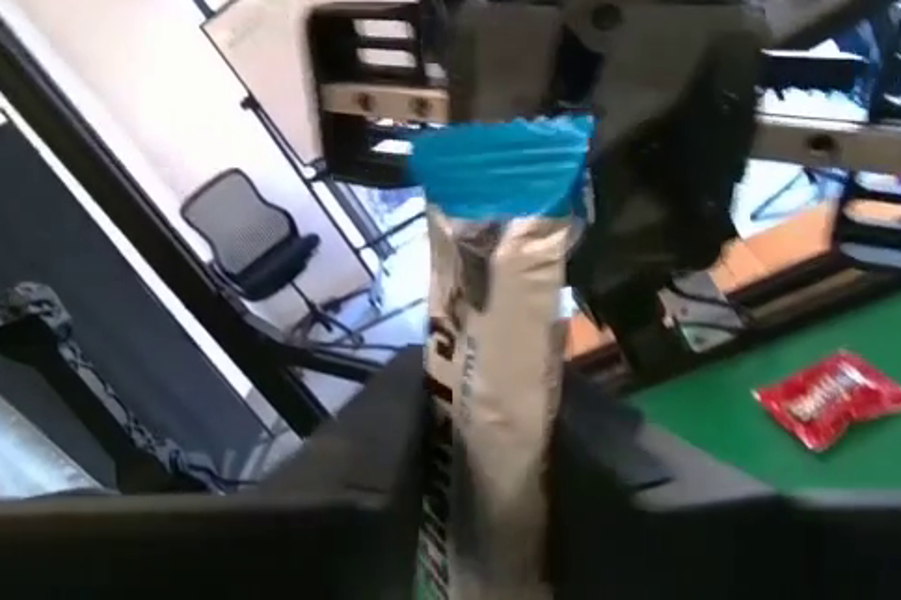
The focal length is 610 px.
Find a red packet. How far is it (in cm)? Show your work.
Location: (840, 394)
Endpoints: (781, 424), (883, 374)
Span in pixels = sqrt((883 - 781)^2 + (424 - 374)^2) = 114 px
Real span ≈ 8.4 cm
Distance = focal length * real span / span in pixels = 610 * 8.4 / 114 = 44.9 cm
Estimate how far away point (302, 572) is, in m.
0.04
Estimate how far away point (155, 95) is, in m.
3.22
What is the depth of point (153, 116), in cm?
325.2
